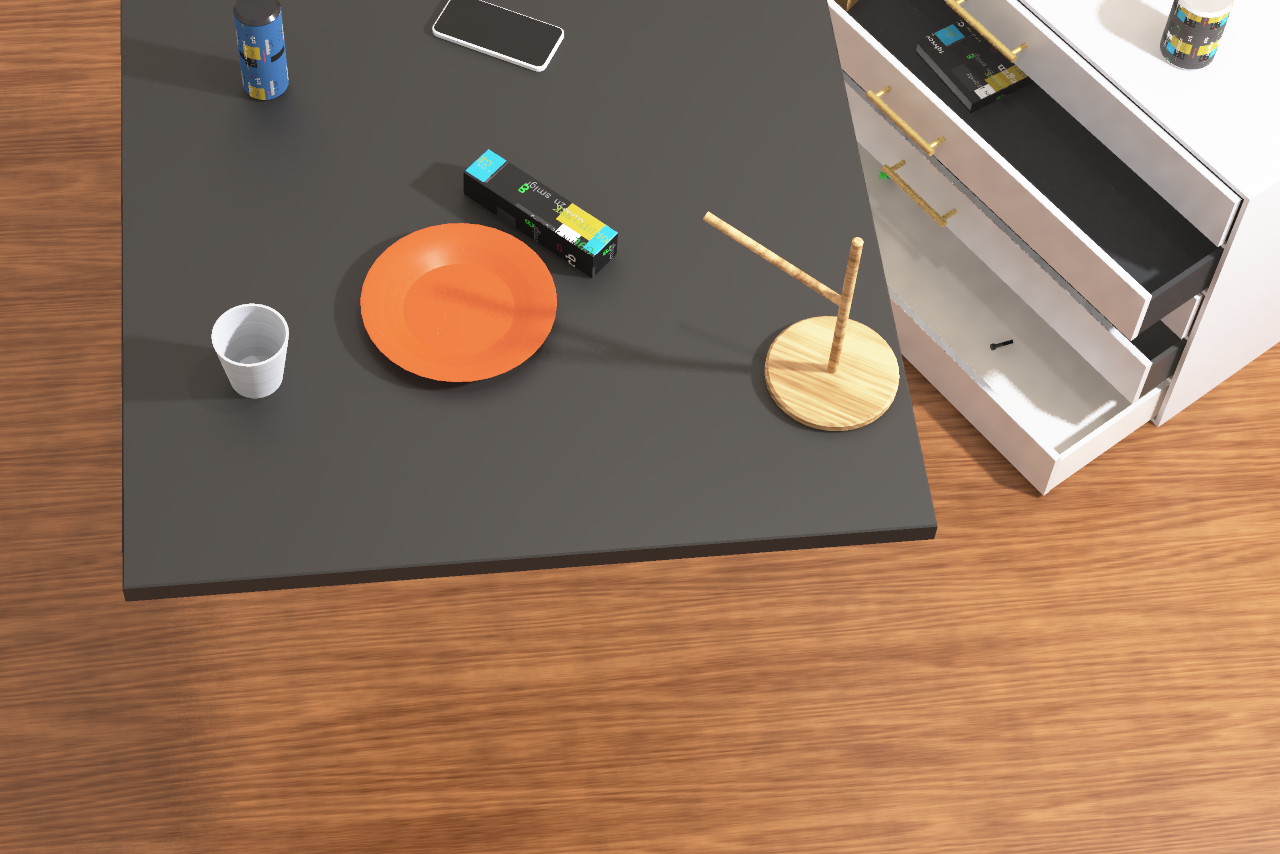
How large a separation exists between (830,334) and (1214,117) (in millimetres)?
827

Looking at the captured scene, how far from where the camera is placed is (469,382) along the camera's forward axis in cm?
266.4

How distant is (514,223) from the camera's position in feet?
9.103

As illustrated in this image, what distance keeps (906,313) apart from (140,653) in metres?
1.182

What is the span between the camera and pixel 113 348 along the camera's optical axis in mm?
3609

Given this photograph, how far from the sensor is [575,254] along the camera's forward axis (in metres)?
2.735

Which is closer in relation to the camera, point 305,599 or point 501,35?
point 501,35

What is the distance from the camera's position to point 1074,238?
328.2 cm

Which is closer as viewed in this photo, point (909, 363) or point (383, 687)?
point (383, 687)

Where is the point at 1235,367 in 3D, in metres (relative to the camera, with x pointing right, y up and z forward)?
(0.879, 0.088, 3.660)

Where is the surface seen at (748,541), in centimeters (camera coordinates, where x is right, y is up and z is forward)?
(11.3, -11.9, 257.5)

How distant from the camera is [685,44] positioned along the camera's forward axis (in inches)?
115.84

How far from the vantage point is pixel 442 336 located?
269.0cm

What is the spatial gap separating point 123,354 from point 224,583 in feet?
1.002

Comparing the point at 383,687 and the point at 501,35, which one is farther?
the point at 383,687

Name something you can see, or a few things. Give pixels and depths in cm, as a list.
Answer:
- phone [499,33]: 292.7 cm
- box [540,213]: 274.3 cm

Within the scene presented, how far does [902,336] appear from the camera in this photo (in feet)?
11.902

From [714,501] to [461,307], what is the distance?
363mm
